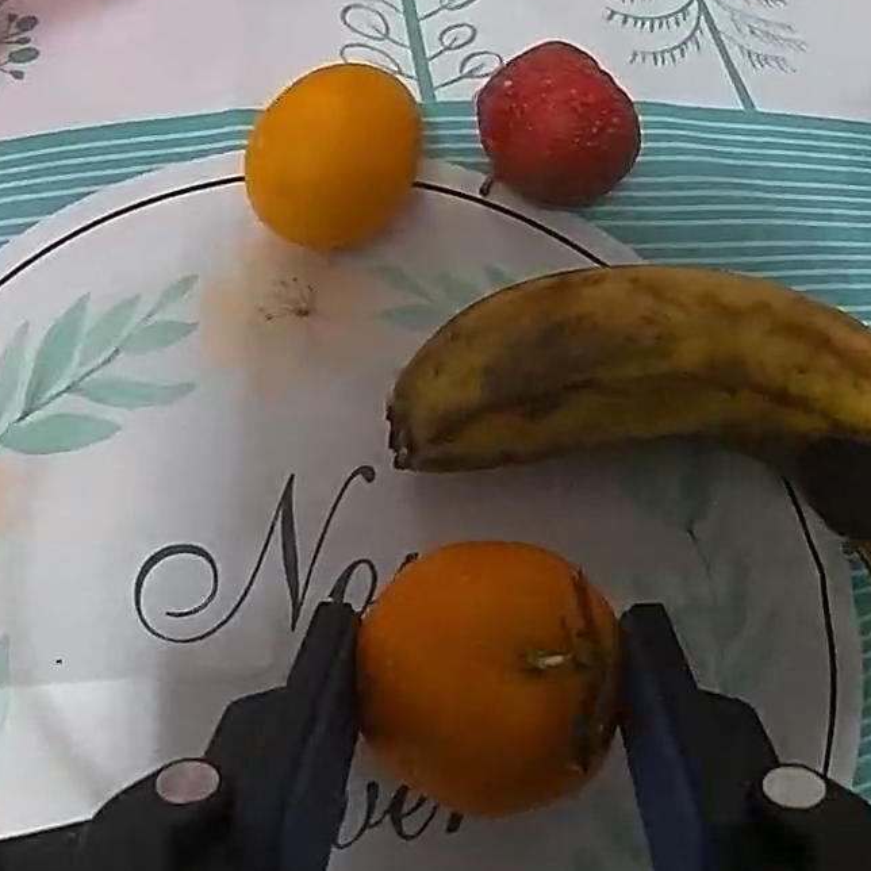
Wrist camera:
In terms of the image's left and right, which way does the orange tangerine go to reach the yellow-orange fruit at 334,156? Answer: Left
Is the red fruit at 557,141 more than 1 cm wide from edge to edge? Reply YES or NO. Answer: YES
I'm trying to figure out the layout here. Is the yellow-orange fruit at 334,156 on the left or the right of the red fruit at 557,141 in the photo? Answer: Left
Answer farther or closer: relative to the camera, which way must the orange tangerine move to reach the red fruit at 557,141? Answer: Farther
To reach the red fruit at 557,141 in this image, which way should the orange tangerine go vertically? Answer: Up
